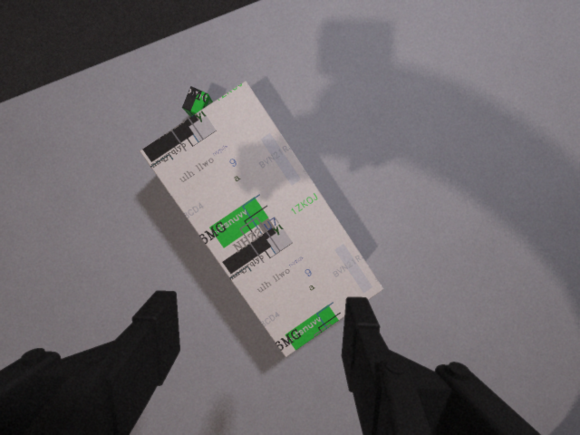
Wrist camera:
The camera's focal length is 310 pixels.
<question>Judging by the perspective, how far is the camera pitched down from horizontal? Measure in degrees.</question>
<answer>85°.</answer>
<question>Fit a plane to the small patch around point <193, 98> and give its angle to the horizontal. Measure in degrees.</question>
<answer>0°.</answer>
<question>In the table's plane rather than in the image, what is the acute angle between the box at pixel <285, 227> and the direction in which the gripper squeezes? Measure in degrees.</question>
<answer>54°.</answer>
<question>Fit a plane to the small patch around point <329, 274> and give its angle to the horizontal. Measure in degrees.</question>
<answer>0°.</answer>
